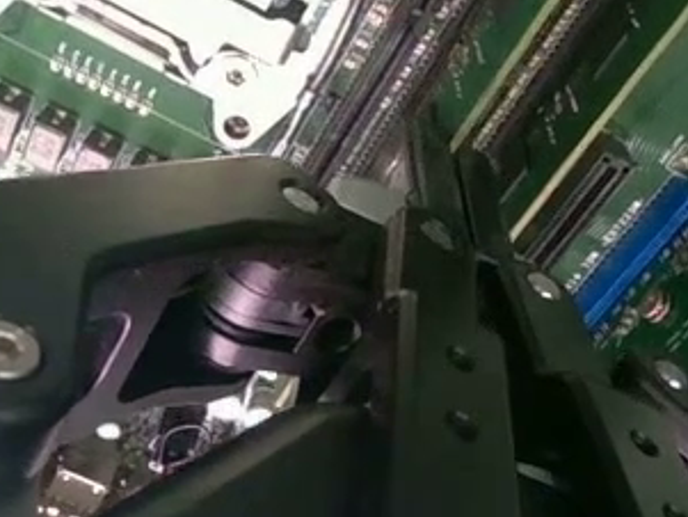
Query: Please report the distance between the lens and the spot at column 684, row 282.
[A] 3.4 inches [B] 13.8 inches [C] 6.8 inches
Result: [C]
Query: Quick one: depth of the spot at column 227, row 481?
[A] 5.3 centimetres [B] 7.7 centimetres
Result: [B]
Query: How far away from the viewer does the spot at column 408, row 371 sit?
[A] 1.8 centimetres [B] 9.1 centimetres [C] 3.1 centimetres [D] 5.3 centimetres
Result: [B]
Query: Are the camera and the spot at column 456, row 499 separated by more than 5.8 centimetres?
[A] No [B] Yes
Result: [B]
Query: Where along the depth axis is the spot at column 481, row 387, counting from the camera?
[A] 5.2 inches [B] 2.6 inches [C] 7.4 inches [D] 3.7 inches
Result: [D]
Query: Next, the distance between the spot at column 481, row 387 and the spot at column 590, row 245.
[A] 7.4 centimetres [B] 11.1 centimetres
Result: [B]
